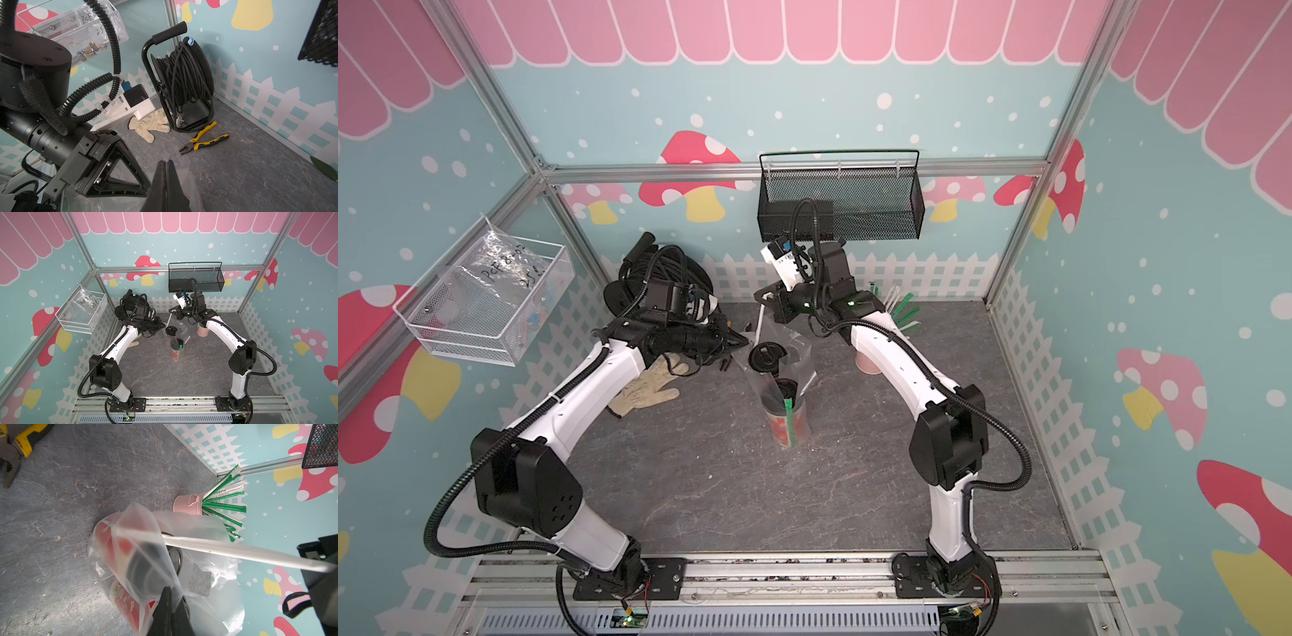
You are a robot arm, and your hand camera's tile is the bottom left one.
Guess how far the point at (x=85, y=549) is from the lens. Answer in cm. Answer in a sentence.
The depth is 23.9 centimeters.
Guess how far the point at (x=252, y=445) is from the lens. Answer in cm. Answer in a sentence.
The depth is 49.1 centimeters.
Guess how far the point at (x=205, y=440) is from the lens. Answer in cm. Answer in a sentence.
The depth is 49.3 centimeters.
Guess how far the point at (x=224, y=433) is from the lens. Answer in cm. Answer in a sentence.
The depth is 44.6 centimeters.
